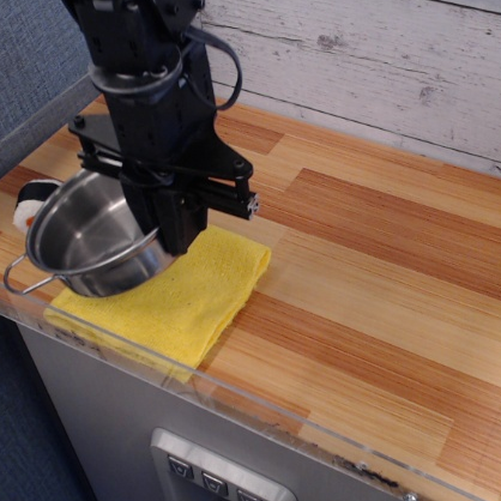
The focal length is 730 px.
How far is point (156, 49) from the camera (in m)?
0.303
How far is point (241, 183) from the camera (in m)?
0.337
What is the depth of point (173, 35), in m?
0.298
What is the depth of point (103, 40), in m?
0.297
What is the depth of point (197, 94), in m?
0.342
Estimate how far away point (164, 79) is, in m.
0.306
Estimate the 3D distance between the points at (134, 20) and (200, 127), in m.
0.077
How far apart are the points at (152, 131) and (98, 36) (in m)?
0.047
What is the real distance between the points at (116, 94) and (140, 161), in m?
0.043
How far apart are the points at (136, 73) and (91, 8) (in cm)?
3.1
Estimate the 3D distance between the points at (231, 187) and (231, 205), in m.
0.009
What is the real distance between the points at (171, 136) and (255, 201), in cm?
5.1
